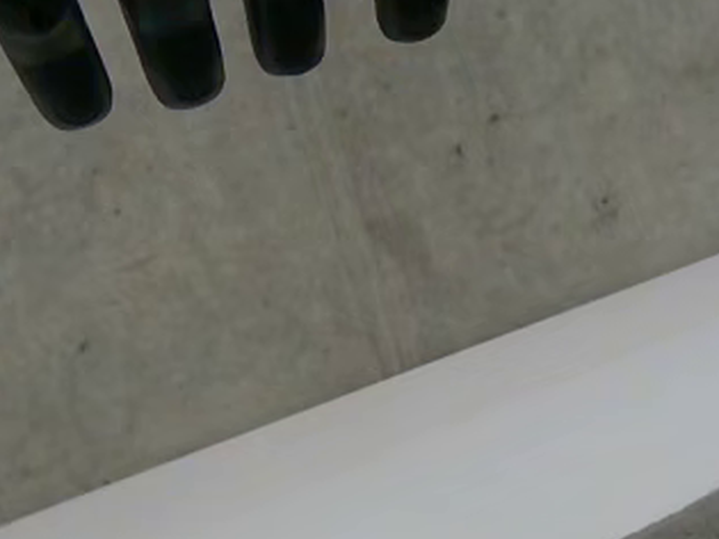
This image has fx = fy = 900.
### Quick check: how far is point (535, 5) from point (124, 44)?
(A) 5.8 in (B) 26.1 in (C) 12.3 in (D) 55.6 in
(C) 12.3 in

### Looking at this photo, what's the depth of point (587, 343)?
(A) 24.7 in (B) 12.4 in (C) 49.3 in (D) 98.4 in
(A) 24.7 in

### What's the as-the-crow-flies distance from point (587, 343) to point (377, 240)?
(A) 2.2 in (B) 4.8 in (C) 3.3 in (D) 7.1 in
(D) 7.1 in

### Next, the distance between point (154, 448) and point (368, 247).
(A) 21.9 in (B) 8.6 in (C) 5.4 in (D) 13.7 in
(B) 8.6 in

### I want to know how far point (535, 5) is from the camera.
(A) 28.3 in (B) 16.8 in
(A) 28.3 in

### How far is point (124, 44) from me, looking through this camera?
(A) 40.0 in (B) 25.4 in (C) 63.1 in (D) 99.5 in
(B) 25.4 in

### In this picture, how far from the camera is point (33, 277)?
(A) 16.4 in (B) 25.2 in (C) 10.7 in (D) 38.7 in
(B) 25.2 in

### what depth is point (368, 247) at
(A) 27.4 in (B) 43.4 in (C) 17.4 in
(A) 27.4 in

